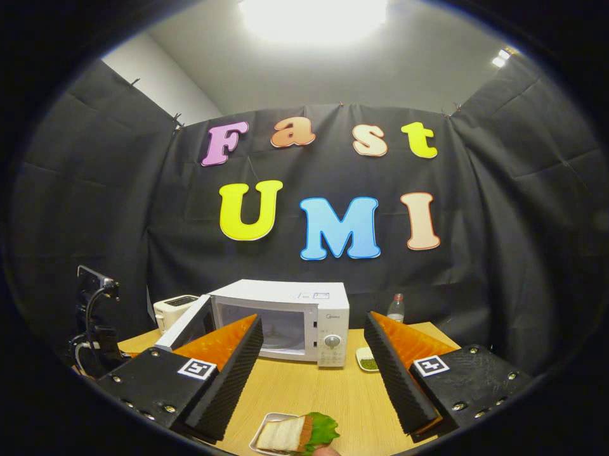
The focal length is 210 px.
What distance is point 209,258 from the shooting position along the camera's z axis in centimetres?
90.2

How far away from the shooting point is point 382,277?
2.662 feet

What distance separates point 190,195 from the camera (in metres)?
0.96

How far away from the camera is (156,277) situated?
2.884 feet

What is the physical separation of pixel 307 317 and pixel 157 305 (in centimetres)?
52.4

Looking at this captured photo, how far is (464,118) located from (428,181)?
53.4 centimetres

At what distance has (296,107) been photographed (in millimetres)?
1011

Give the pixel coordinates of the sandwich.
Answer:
[293, 434]

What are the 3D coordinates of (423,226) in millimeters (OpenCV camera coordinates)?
(544, -11, 815)

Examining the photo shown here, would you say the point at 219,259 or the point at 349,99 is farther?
the point at 349,99

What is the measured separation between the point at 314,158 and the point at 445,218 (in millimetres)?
718

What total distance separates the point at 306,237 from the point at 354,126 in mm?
720

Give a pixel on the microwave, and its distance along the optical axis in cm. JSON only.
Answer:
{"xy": [296, 316], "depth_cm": 57.7}

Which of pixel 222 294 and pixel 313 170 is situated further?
pixel 313 170

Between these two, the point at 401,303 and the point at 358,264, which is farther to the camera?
the point at 358,264

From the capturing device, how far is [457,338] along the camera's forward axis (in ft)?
2.01

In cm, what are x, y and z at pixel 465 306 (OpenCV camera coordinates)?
(76.1, 42.3, 66.8)

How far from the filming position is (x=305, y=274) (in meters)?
0.85

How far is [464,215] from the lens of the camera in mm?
758
